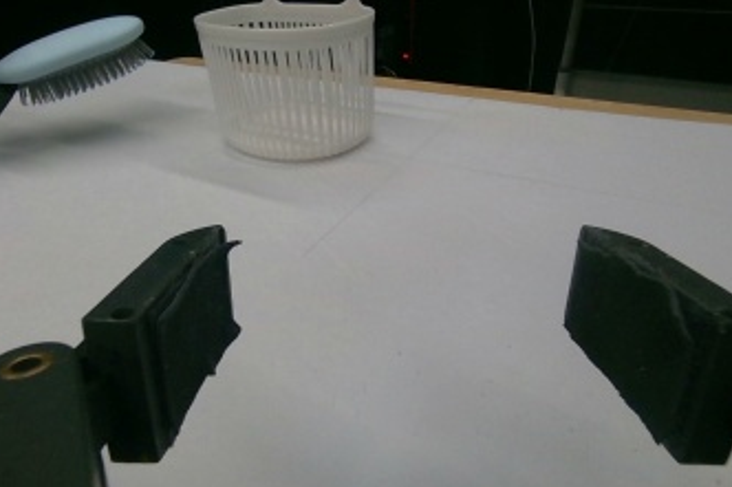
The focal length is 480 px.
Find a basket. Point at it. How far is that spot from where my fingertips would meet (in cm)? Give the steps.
Where the fingertips would meet: pixel (398, 278), depth ≈ 11.2 cm
Basket: pixel (287, 51), depth ≈ 30.2 cm
Forward = object depth − fingertip depth = 30.2 − 11.2 = 19.0 cm
Right of the fingertips ≈ -5.5 cm
Down from the fingertips ≈ -13.0 cm
Straight-line distance = √(forward² + right² + down²) = √(19.0² + (-5.5)² + (-13.0)²) = 23.7 cm
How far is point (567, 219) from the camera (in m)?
0.28
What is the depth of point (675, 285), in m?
0.08
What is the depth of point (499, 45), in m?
1.66
